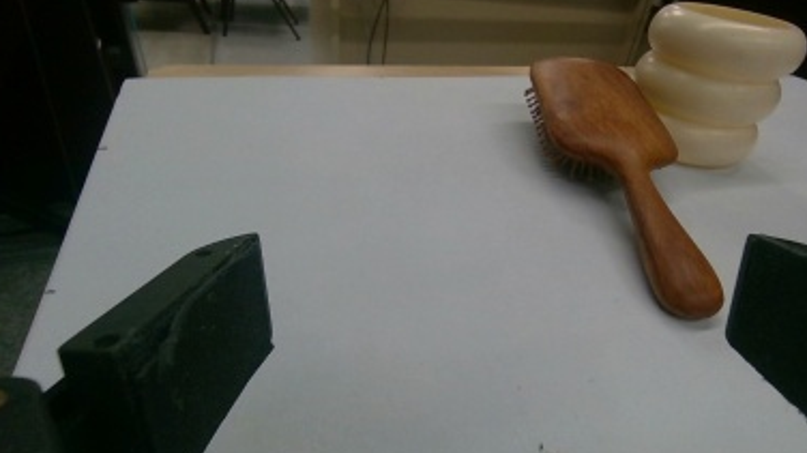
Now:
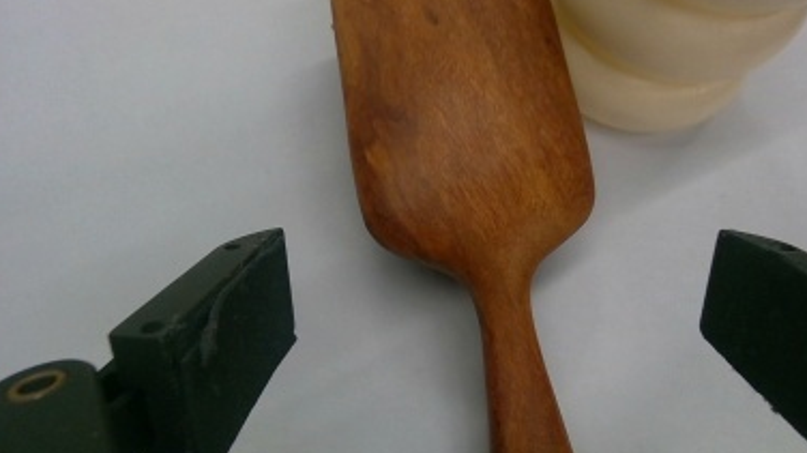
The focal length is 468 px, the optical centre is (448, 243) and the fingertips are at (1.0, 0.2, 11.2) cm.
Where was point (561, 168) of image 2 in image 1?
[657, 132]
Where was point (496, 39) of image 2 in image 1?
[617, 88]
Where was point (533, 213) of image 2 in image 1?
[647, 141]
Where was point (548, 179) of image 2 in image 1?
[652, 133]
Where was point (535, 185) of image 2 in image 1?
[647, 132]
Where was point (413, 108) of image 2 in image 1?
[580, 102]
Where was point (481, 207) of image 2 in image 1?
[619, 133]
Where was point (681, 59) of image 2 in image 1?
[715, 107]
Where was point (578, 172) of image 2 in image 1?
[667, 136]
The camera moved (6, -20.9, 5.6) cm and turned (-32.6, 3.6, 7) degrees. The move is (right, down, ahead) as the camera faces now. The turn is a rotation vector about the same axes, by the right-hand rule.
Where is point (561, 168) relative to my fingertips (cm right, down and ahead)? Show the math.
Match in image 1: (657, 132)
Lens distortion: small
Corrected for the turn = (657, 132) rotated by (32.6, -3.6, -7) degrees = (659, -268)
Shift in y = -268 - 168 = -436 px
Pixels from centre = -268 - 243 = -511 px
Depth = (focal length * move down - pixels from centre * move ahead) / shift = (468 * (-20.9) - (-511) * 5.6) / (-436) = (-9781.2 - (-2861.6)) / (-436) = -6919.6 / (-436) = 15.9 cm
Right of the camera = (x - centre x) * depth / focal length = (561 - 448) * 15.9 / 468 = 3.8 cm
Down from the camera = (y - centre y) * depth / focal length = (168 - 243) * 15.9 / 468 = -2.5 cm
Offset = (right, down, depth) - fingertips = (3.8, -2.5, 15.9) - (1.0, 0.2, 11.2) = (2.8, -2.7, 4.7) cm
Would the fingertips close on that exact spot? no
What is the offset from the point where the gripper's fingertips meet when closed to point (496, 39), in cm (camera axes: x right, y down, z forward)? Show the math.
Match in image 1: (617, 88)
Lens distortion: small
Corrected for the turn = (617, 88) rotated by (32.6, -3.6, -7) degrees = (610, -355)
Shift in y = -355 - 39 = -394 px
Pixels from centre = -355 - 243 = -598 px
Depth = (focal length * move down - pixels from centre * move ahead) / shift = (468 * (-20.9) - (-598) * 5.6) / (-394) = (-9781.2 - (-3348.8)) / (-394) = -6432.4 / (-394) = 16.3 cm
Right of the camera = (x - centre x) * depth / focal length = (496 - 448) * 16.3 / 468 = 1.7 cm
Down from the camera = (y - centre y) * depth / focal length = (39 - 243) * 16.3 / 468 = -7.1 cm
Offset = (right, down, depth) - fingertips = (1.7, -7.1, 16.3) - (1.0, 0.2, 11.2) = (0.7, -7.3, 5.1) cm
Would the fingertips close on that exact spot? no
